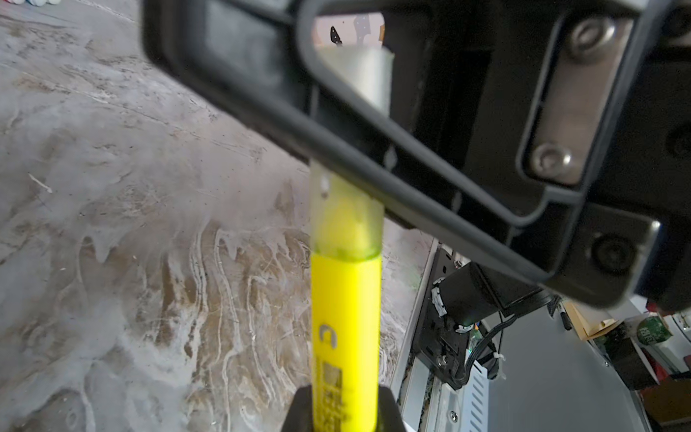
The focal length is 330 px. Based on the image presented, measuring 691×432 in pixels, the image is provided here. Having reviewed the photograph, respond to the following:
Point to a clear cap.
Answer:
(344, 216)

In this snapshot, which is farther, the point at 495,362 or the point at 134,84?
the point at 495,362

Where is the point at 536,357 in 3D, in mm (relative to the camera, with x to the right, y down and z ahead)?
(310, 214, 532)

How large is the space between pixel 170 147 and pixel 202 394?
0.691 feet

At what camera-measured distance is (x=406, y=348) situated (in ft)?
1.189

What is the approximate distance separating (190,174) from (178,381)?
17.4 cm

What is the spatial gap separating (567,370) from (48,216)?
28.86 inches

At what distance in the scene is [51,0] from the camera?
1.071 ft

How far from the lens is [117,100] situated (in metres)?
0.313

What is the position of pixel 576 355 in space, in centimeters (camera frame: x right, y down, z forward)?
(45.1, 25.4, 64.0)

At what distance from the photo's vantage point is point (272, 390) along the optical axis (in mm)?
249

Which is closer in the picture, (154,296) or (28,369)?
(28,369)

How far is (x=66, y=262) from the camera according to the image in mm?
216

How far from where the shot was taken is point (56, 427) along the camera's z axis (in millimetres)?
172

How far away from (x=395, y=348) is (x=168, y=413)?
0.219 m

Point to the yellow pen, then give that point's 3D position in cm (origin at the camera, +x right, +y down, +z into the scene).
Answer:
(345, 308), at (0.0, 1.7, 6.5)

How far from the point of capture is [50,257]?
8.37 inches

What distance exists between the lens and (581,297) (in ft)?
0.238

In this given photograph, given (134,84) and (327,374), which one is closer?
(327,374)
